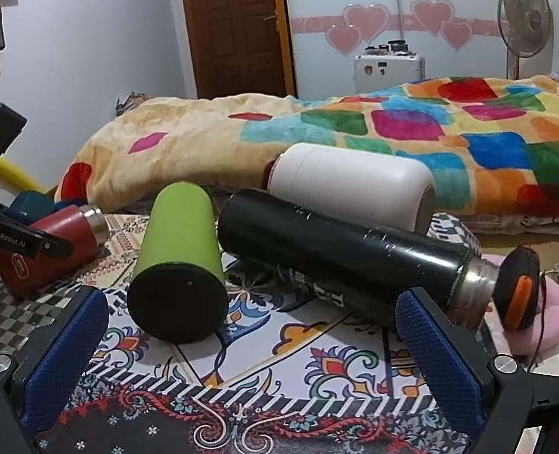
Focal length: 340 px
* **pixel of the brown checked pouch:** Not in frame.
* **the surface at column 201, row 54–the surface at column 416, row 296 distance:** 2.979 meters.
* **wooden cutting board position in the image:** No wooden cutting board visible.
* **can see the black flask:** Yes.
